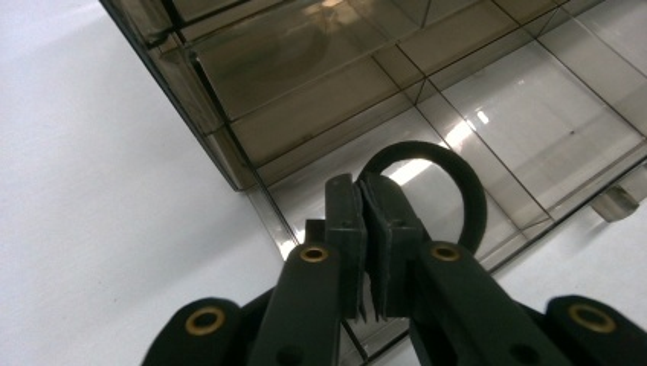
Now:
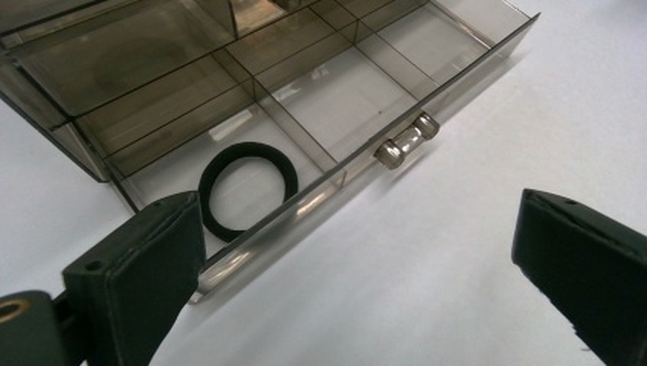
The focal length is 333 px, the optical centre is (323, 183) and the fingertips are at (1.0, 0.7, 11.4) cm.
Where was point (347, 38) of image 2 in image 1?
[530, 32]
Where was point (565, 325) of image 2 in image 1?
out of view
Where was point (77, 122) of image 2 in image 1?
[232, 126]
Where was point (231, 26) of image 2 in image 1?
[422, 16]
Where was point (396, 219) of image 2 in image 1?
[600, 285]
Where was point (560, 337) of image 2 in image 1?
out of view
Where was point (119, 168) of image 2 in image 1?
[261, 177]
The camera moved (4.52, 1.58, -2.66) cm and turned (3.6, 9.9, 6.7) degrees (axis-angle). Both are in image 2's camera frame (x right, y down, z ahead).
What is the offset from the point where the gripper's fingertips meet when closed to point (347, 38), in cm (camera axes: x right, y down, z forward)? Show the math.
Match in image 1: (530, 32)
Lens distortion: small
Without the rotation = (530, 32) rotated by (-3.6, -9.9, -6.7) degrees = (438, 50)
Parallax in x = 438 - 347 = 91 px
Pixels from centre = 438 - 323 = 115 px
Depth = (focal length · move right - pixels from centre · move ahead) / parallax = (333 · 4.52 - 115 · (-2.66)) / 91 = (1505.16 - (-305.9)) / 91 = 1811.06 / 91 = 19.9 cm
Right of the camera = (x - centre x) · depth / focal length = (347 - 323) · 19.9 / 333 = 1.4 cm
Down from the camera = (y - centre y) · depth / focal length = (38 - 183) · 19.9 / 333 = -8.7 cm
From the fingertips = (right, down, depth) - fingertips = (1.4, -8.7, 19.9) - (1.0, 0.7, 11.4) = (0.4, -9.4, 8.5) cm
If I closed now, would that point be between the fingertips? no
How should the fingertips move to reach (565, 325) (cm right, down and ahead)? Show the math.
Match in image 1: out of view, so can't triangulate
Depth ≈ 13.5 cm
Right of the camera ≈ 9.9 cm
Down from the camera ≈ 5.9 cm
From the fingertips = (right, down, depth) - fingertips = (9.9, 5.9, 13.5) - (1.0, 0.7, 11.4) = (8.9, 5.2, 2.1) cm
If I closed now, would that point be between the fingertips? no
